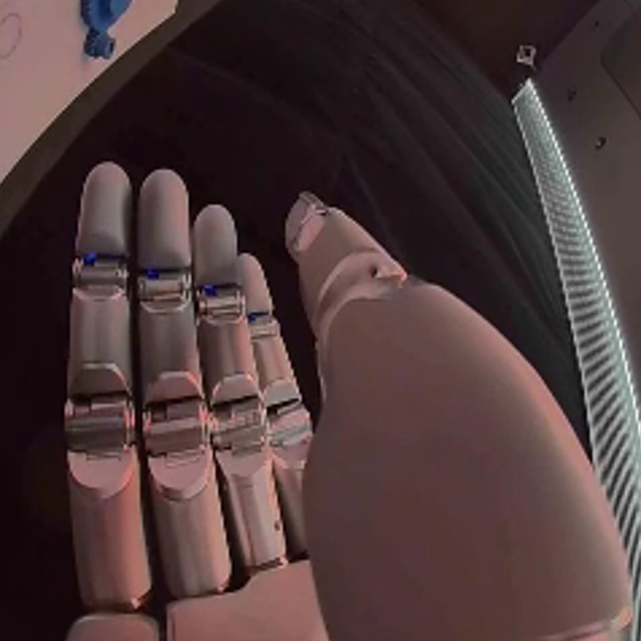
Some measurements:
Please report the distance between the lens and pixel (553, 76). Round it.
2.14 metres
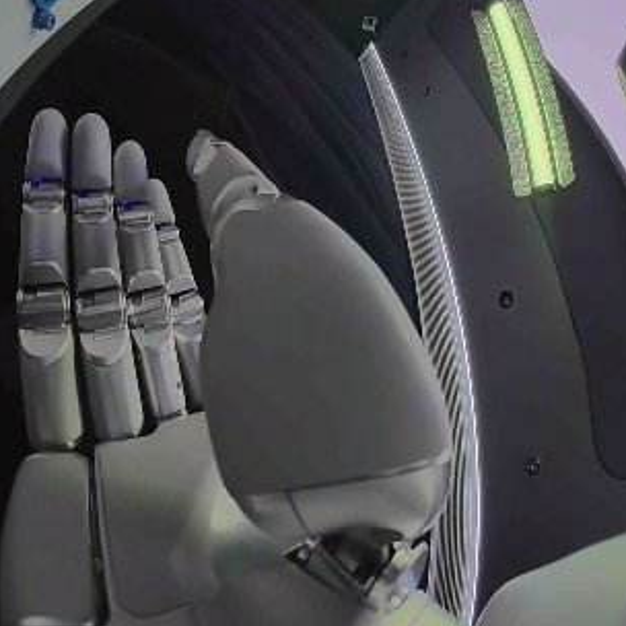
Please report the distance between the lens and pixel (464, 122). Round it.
1.53 metres
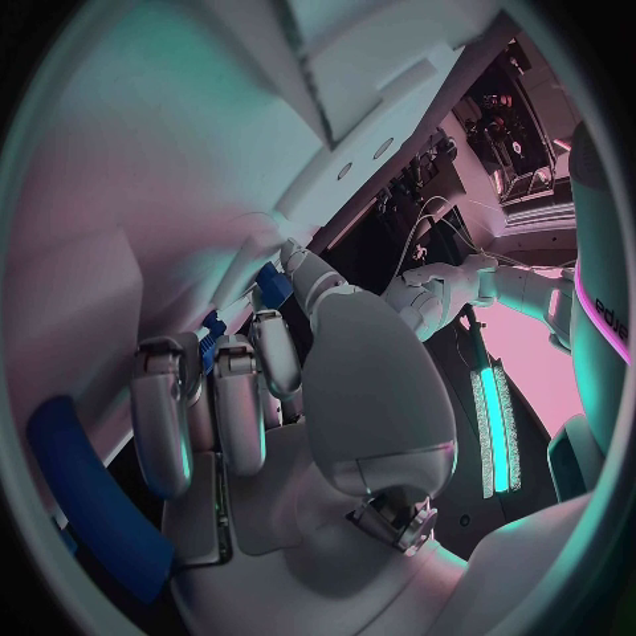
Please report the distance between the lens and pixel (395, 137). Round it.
0.11 metres
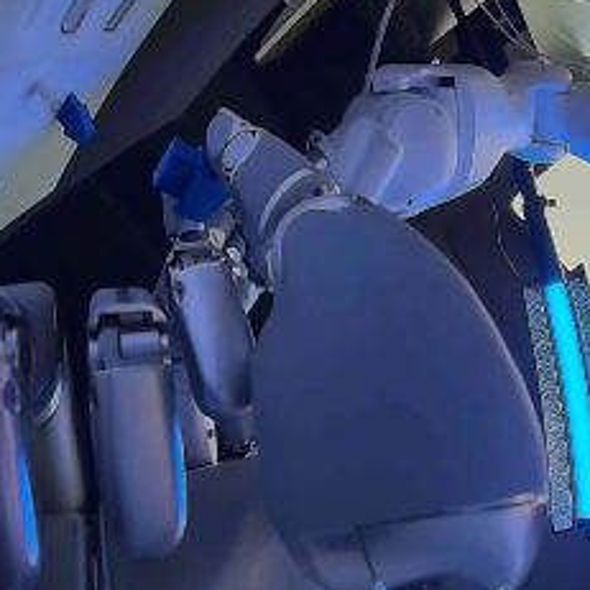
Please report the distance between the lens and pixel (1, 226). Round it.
0.22 metres
